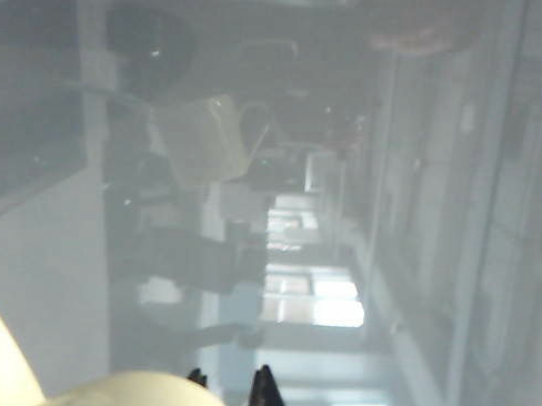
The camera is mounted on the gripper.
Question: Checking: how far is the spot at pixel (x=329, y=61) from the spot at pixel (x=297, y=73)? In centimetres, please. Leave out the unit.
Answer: 2.0

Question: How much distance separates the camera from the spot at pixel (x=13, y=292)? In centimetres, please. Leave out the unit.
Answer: 35.4

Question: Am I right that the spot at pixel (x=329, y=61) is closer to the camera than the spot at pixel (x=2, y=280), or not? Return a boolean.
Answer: true

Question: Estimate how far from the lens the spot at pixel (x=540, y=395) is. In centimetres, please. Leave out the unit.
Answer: 36.5

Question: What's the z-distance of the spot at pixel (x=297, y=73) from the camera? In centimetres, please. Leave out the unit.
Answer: 29.9

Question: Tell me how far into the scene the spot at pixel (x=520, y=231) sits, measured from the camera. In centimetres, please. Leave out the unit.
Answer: 32.6

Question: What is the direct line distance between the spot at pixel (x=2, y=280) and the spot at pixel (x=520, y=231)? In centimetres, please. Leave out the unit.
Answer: 34.7

